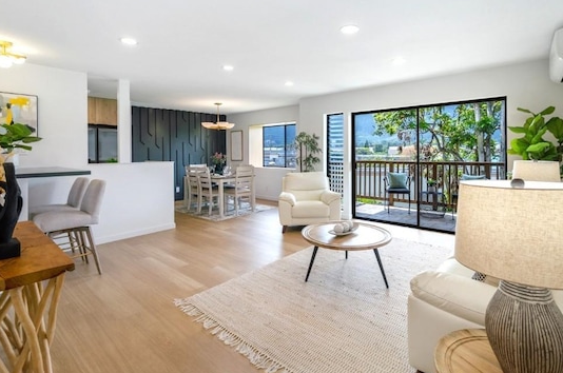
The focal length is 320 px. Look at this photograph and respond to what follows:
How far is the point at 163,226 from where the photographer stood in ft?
16.6

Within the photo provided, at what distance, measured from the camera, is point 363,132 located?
6.12m

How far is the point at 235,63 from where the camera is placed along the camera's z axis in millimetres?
3906

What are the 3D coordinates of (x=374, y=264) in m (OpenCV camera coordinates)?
(0.99, 0.82, 3.28)

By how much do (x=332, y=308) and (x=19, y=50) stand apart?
4043 mm

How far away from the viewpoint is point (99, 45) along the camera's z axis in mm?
3286

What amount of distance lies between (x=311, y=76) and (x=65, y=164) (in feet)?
11.4

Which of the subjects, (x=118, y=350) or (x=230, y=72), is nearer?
(x=118, y=350)

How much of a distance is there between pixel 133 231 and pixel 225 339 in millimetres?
3163

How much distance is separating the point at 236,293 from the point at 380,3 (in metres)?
2.55

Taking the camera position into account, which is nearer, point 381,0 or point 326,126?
point 381,0

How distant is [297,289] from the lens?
9.12 ft

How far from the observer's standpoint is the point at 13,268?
1.35 metres

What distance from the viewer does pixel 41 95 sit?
13.3ft

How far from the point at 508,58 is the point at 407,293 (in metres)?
2.99

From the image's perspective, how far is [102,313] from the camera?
2.47 m

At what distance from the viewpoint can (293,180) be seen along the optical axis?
5.18 m

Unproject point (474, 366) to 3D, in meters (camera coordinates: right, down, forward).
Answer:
(0.63, 0.59, 1.01)

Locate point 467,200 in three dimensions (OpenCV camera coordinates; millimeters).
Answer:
(565, 43, 926)

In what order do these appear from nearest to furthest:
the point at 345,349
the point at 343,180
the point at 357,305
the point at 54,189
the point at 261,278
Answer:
the point at 345,349 < the point at 357,305 < the point at 261,278 < the point at 54,189 < the point at 343,180

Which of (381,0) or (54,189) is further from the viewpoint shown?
(54,189)

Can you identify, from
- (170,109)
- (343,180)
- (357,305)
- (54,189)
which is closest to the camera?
(357,305)

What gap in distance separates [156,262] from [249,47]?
8.23 feet
